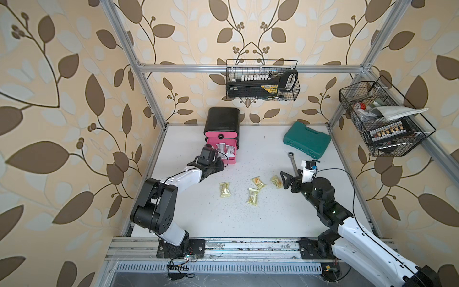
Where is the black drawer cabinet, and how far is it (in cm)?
(225, 122), 101.3 cm
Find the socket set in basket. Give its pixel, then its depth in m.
(402, 128), 0.659 m
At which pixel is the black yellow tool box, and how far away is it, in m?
(261, 88), 0.842 m
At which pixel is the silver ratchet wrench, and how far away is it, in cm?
(290, 154), 106.6 cm
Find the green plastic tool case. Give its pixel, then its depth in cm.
(314, 142), 109.2 cm
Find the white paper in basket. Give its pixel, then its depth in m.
(392, 112), 0.638 m
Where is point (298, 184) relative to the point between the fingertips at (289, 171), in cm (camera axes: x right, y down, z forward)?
0.6, 3.2, -10.3
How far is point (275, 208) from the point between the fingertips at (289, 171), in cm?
20.6
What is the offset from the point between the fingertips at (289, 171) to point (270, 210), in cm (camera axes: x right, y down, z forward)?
-7.4, 19.8, 5.4
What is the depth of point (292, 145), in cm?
107.3
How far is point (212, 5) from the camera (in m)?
0.74
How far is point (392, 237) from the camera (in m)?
0.78
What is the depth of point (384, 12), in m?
0.76
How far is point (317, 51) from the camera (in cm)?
87.8
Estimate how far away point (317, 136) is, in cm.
111.4
